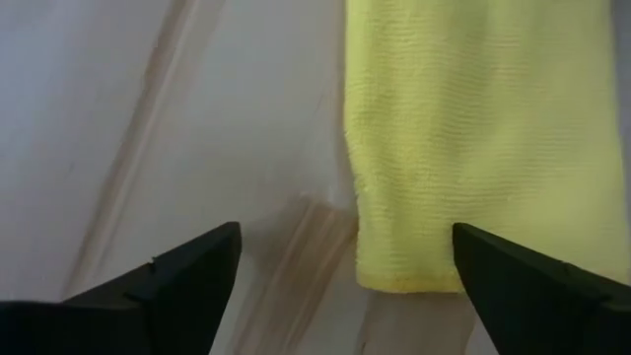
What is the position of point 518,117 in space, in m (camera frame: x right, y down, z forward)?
(0.078, -0.024, 0.123)

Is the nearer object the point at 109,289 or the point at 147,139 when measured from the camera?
the point at 109,289

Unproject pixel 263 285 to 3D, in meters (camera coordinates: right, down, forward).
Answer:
(-0.019, 0.037, 0.113)

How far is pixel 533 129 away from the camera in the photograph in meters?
0.12

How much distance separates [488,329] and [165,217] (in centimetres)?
10.6

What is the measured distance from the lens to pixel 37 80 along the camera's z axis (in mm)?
105

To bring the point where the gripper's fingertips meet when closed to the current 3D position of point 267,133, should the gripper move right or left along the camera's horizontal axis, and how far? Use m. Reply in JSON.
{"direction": "left", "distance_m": 0.028}

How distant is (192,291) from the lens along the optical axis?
74mm

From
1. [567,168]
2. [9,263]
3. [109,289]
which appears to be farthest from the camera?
[567,168]

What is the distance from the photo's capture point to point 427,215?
11.4 centimetres

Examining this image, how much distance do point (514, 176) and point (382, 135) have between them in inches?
2.14

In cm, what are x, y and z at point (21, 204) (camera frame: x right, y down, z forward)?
(-9.7, 0.8, 10.3)

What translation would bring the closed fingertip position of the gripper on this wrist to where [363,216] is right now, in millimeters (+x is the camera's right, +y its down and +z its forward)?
(6, -6, 3)

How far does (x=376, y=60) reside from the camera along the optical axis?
114 mm

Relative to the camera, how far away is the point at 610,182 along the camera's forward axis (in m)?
0.13

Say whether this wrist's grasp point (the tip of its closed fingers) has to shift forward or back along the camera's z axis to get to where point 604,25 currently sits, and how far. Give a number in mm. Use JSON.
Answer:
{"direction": "forward", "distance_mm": 22}

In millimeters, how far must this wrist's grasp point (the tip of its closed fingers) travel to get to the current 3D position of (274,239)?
26

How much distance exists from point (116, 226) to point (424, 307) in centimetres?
11.4

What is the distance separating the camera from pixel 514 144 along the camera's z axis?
122 mm

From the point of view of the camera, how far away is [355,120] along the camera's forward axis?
0.11 meters

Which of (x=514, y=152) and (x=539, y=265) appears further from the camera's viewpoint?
(x=514, y=152)

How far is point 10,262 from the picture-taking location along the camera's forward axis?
0.10 meters

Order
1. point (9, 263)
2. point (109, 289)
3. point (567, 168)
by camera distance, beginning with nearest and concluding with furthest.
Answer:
1. point (109, 289)
2. point (9, 263)
3. point (567, 168)

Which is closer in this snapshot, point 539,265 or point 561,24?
point 539,265

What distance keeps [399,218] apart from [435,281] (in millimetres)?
27

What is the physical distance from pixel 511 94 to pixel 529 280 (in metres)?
0.08
